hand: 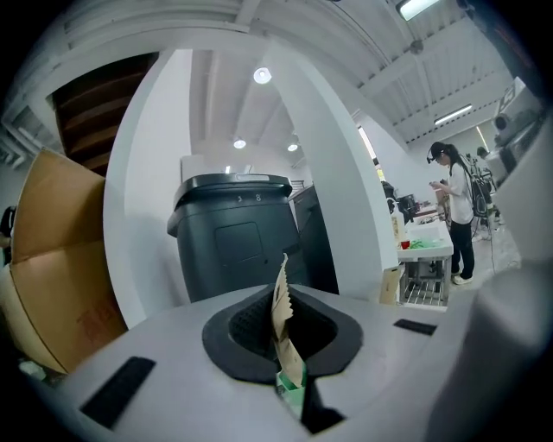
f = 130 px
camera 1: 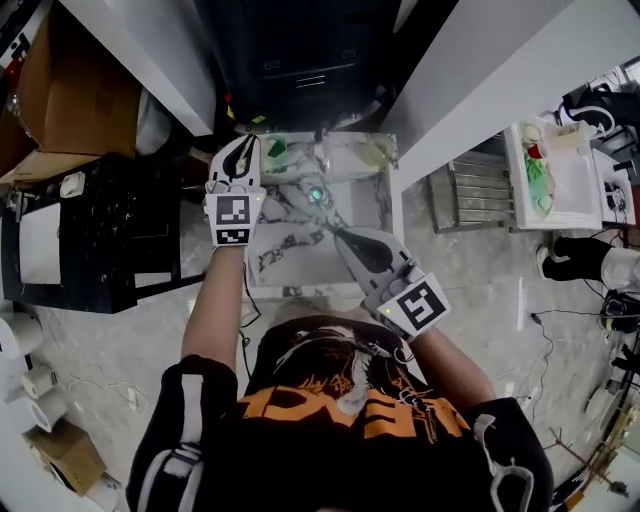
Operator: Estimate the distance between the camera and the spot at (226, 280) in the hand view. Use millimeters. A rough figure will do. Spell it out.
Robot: Three hundred eighty-seven millimetres
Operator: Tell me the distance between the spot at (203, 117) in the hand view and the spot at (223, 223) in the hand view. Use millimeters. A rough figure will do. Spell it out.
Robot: Five thousand two hundred thirty millimetres
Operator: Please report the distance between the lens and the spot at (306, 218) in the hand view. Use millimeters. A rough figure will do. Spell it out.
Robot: Nine hundred three millimetres
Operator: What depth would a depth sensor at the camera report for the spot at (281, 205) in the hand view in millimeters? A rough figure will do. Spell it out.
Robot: Five hundred ninety-one millimetres
